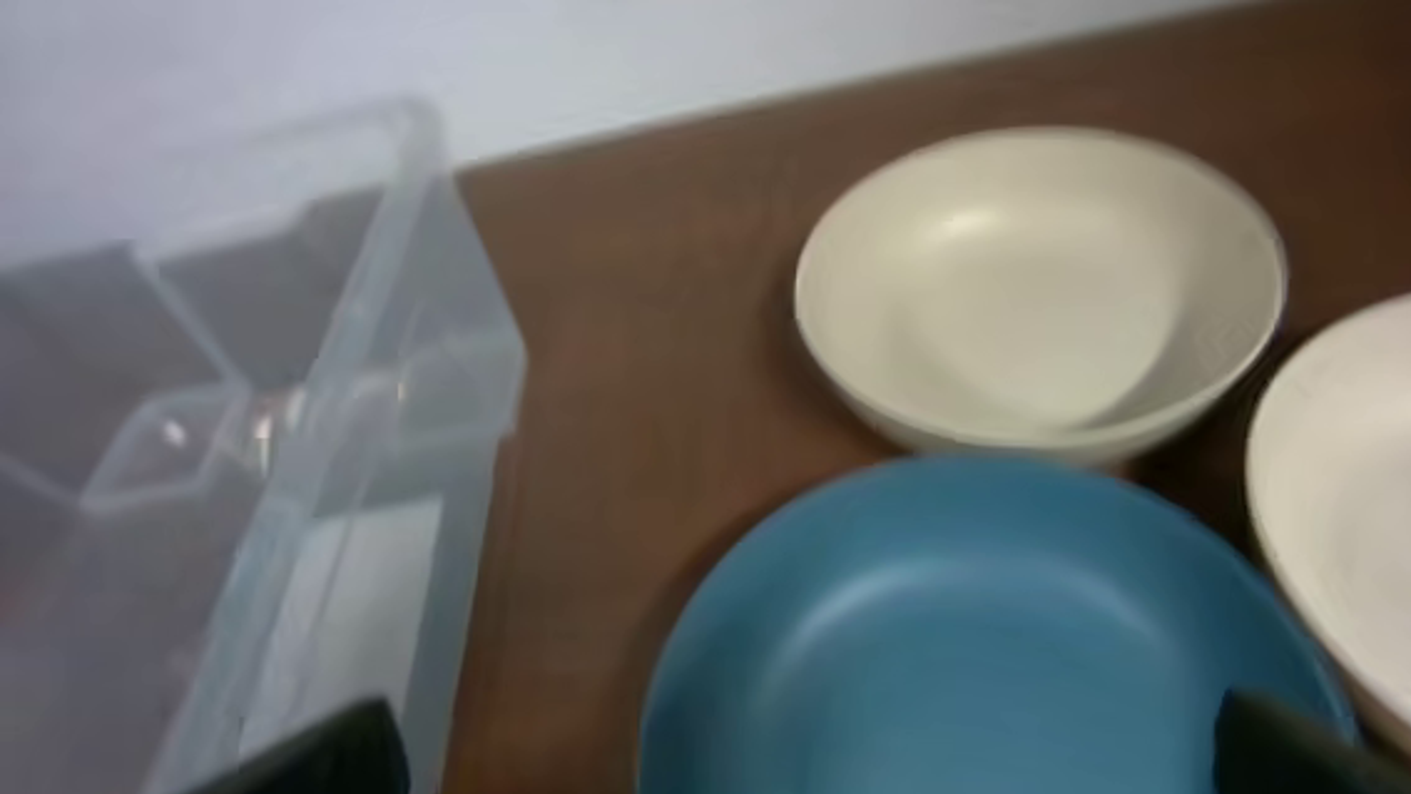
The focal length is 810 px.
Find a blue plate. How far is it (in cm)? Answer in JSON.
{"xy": [981, 673], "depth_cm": 29.1}
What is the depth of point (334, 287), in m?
0.418
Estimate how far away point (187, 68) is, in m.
0.533
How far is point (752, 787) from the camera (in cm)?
27.5
